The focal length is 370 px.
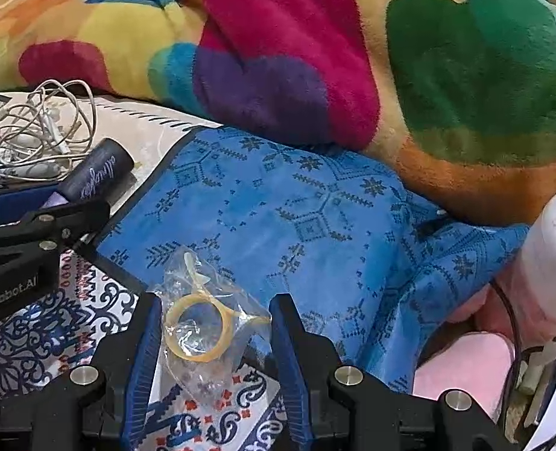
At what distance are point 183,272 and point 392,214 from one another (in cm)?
10.9

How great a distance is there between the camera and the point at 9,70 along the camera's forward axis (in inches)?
12.49

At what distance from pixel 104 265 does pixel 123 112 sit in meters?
0.13

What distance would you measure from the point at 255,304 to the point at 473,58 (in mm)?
215

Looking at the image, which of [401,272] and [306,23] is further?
[306,23]

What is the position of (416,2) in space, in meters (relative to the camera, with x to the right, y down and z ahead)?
(0.110, -0.161, 0.227)

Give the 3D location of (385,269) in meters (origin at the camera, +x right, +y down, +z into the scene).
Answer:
(0.051, 0.020, 0.169)

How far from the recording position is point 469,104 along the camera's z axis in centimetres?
21.6

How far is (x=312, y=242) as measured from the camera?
0.17m

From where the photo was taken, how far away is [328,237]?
177mm

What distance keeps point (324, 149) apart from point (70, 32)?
0.911 feet

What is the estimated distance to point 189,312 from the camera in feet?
0.42

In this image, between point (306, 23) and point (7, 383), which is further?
point (306, 23)

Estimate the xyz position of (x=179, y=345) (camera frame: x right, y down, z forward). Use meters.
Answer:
(-0.033, 0.042, 0.122)

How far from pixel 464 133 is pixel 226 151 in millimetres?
156

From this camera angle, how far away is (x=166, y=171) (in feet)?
0.67

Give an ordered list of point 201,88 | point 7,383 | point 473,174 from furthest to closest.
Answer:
point 201,88 → point 473,174 → point 7,383

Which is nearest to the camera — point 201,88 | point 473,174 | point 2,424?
point 2,424

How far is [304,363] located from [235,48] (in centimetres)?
24.4

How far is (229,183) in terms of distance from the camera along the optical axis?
0.651ft

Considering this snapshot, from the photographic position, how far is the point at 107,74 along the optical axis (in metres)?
0.30

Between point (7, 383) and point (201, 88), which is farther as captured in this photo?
point (201, 88)

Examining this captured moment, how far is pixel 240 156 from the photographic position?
0.21m
